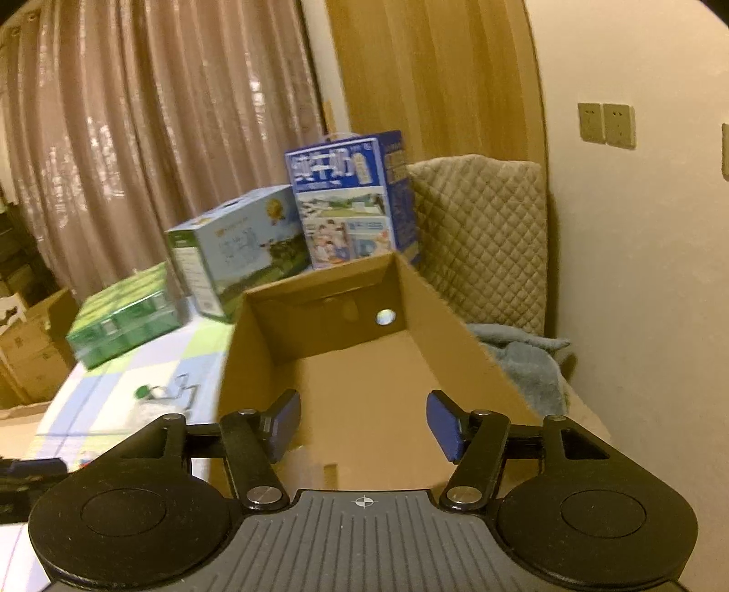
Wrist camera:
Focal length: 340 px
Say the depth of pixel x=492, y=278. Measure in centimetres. 78.4
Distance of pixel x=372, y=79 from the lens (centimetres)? 60.0
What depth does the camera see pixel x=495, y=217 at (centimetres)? 72.4
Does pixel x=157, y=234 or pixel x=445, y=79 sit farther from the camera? pixel x=157, y=234
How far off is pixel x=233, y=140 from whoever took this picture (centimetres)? 130.5
